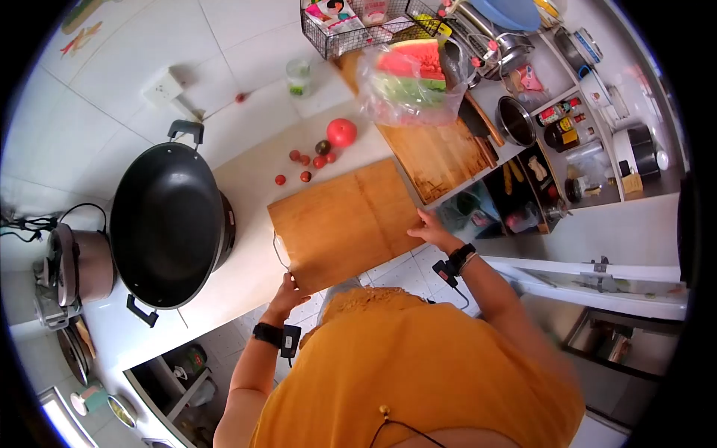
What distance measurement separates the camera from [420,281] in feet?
4.402

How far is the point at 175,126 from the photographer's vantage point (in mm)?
348

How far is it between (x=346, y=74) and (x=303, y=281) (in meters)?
0.632

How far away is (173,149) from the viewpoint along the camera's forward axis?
0.373m

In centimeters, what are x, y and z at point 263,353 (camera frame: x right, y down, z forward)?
(-15.6, 23.4, 37.0)

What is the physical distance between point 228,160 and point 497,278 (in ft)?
2.434

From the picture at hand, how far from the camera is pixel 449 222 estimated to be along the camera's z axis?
120.5 centimetres

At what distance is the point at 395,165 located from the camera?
59.8 centimetres

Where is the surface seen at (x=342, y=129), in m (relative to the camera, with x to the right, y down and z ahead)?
(-0.009, -0.254, 0.543)

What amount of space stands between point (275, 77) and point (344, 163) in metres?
0.395

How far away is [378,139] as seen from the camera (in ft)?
1.983

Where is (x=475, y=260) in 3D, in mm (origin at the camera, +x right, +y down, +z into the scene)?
(260, 61, 404)

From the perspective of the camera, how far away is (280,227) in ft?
1.829

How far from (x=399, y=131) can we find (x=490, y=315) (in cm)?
52.3

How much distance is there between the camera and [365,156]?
591 mm

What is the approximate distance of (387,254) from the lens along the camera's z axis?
1.872 ft

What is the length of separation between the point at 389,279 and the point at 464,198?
2.099 feet

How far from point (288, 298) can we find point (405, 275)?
1005 mm
